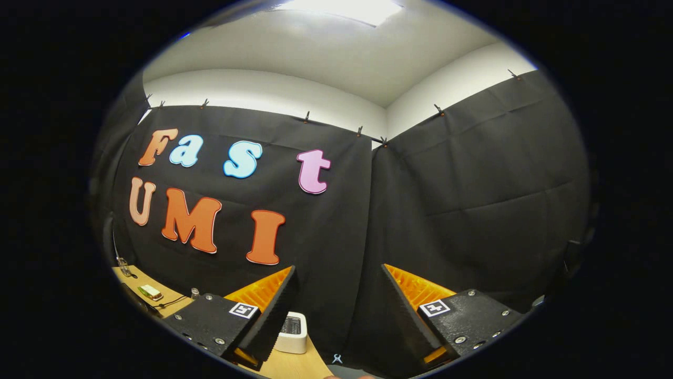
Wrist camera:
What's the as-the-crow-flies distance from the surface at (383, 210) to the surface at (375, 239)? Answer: 172 mm or so.
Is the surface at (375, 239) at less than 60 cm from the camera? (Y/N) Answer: N
